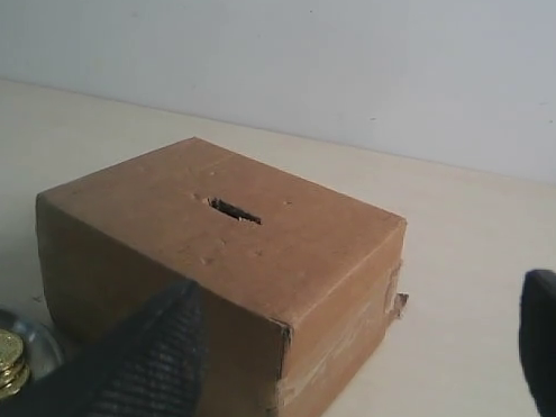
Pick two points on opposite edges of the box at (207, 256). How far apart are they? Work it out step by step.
Actual size ≈ 22.1 cm
Endpoints: (91, 174), (361, 365)
Size in the image = sqrt((361 - 91)^2 + (365 - 174)^2) = 331 px
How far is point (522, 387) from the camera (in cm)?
38.6
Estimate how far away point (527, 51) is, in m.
0.622
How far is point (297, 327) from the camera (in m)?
0.271
